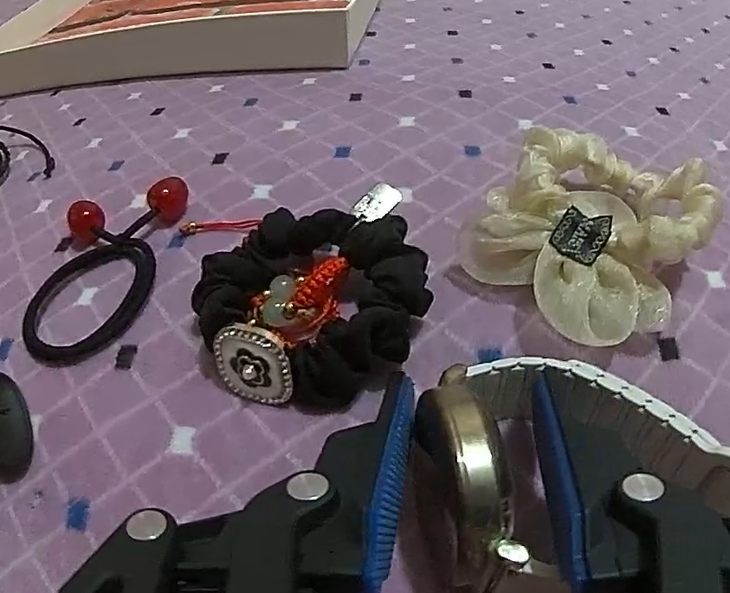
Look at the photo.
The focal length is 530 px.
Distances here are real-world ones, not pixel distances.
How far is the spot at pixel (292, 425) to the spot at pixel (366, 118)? 15.0 cm
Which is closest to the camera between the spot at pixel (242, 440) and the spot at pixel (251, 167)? the spot at pixel (242, 440)
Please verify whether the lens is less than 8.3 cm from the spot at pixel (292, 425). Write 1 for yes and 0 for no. 0
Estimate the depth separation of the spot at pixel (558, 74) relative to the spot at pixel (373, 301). 12.5 cm
